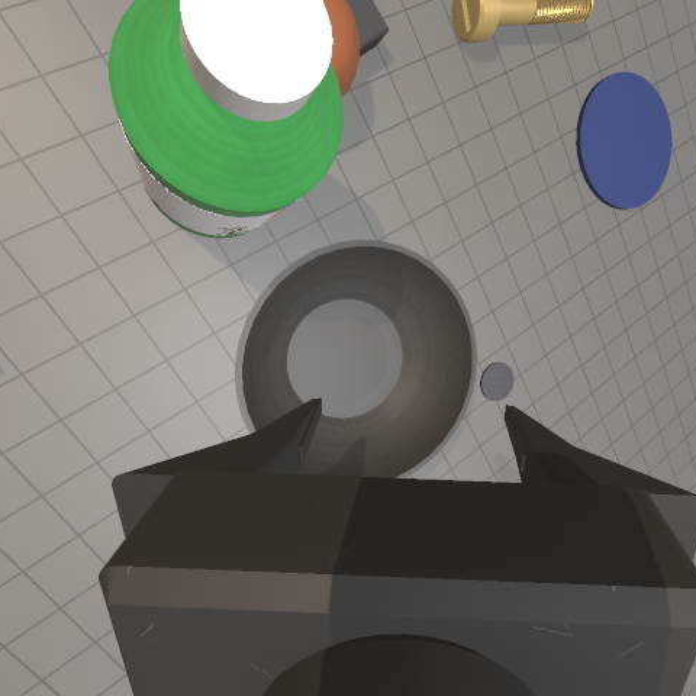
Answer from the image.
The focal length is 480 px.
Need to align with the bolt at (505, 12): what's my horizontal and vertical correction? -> 4.7cm right, then 15.2cm up
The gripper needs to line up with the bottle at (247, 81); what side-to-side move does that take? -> 3.3cm left
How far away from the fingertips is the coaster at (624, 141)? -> 27.7cm
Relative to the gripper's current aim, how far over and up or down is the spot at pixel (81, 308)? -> 14.8cm left, then 1.9cm up
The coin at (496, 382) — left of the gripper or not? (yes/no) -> No
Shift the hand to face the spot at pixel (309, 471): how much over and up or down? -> 5.1cm left, then 6.2cm down
